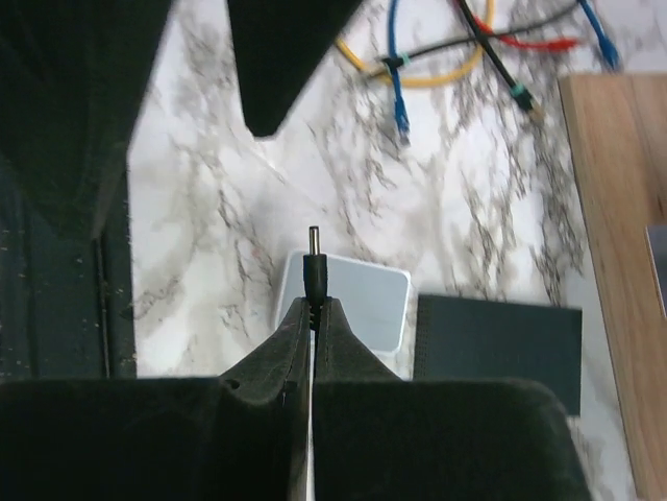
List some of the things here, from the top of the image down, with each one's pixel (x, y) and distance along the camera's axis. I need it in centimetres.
1. red cable: [561, 44]; 41.4 cm
2. blue ethernet cable: [609, 51]; 44.1 cm
3. black cable: [398, 62]; 35.1 cm
4. yellow cable: [417, 82]; 37.4 cm
5. black cable: [522, 97]; 40.3 cm
6. blue ethernet cable: [402, 123]; 33.9 cm
7. wooden board: [617, 125]; 43.2 cm
8. black cable: [315, 263]; 13.6 cm
9. black notebook: [456, 337]; 34.0 cm

